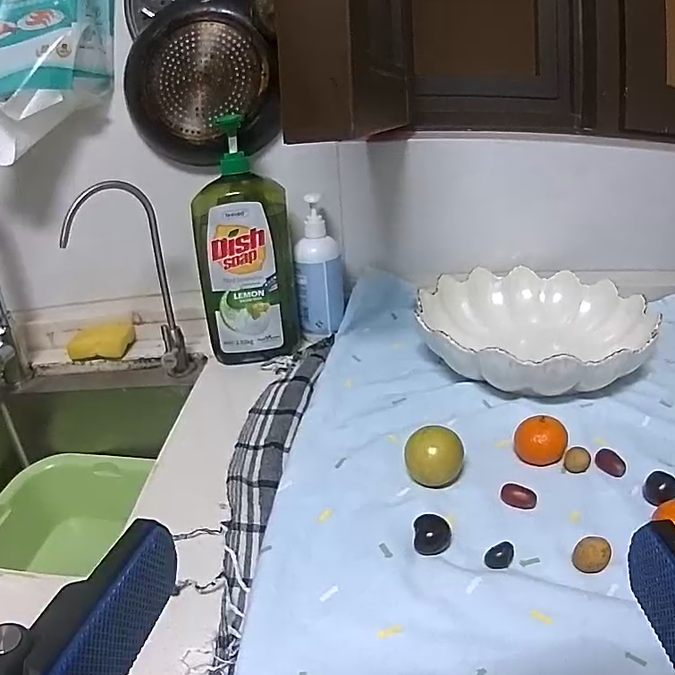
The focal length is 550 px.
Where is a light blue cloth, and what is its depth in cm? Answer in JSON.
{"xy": [499, 618], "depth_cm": 31.3}
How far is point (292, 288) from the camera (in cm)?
65.4
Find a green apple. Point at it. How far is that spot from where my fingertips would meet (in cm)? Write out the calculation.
Where the fingertips would meet: at (401, 509), depth ~ 13.1 cm
Green apple: at (434, 457), depth ~ 42.4 cm
Ahead = object depth - fingertip depth = 42.4 - 13.1 = 29.3 cm
Right of the fingertips ~ 2.5 cm
Down from the fingertips ~ 3.6 cm
Total distance = sqrt(ahead**2 + right**2 + down**2) = sqrt(29.3**2 + 2.5**2 + 3.6**2) = 29.6 cm
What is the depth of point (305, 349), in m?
0.675
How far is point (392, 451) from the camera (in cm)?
48.3
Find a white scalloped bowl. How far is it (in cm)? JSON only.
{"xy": [539, 326], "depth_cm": 70.1}
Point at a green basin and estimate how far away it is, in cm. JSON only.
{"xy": [52, 515], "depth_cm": 65.7}
